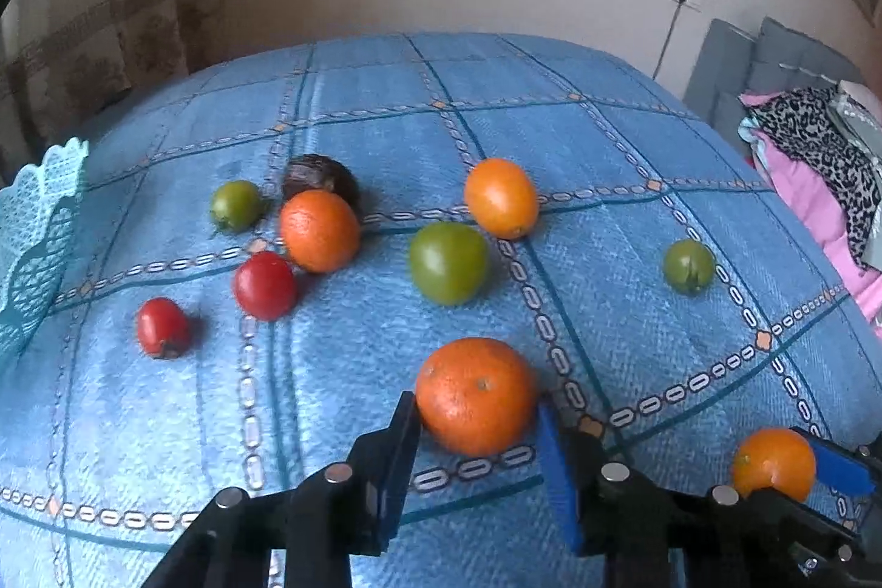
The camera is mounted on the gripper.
To push the small green fruit seen at (236, 205) off the farther of the photo's left and right edges, which side of it do I poke, right or left? -> Left
Suppose a robot drags the lone green fruit seen at (688, 267) a little to the left. Relative to the image, is that away from the centre or toward the centre? -> Toward the centre
Between the lone green fruit seen at (688, 267) and the dark brown fruit seen at (320, 178), which has the larger pixel column number, counting from the image's left edge: the lone green fruit seen at (688, 267) or the dark brown fruit seen at (320, 178)? -> The lone green fruit
To swap the large green fruit seen at (448, 262) and the small green fruit seen at (236, 205), which way should someone at the camera slide the large green fruit seen at (448, 262), left or right? -> Left
Using screen coordinates where y increases downward, is the dy needed to move a cursor from the dark brown fruit seen at (320, 178) to the lone green fruit seen at (688, 267) negative or positive? -> Positive
